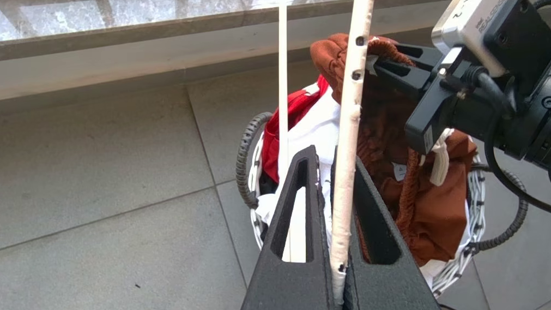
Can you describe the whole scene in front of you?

My black gripper fingers are over a basket with dark handles that holds brown, red and white fabric items. Two pale, thin rods run up through the view, one of them with dark spots along it. The basket stands on a grey tiled floor near a wall with a stone-like ledge.

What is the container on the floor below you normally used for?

Holding or carrying laundry

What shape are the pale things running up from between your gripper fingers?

Long, thin and straight

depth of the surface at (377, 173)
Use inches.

14.9 in

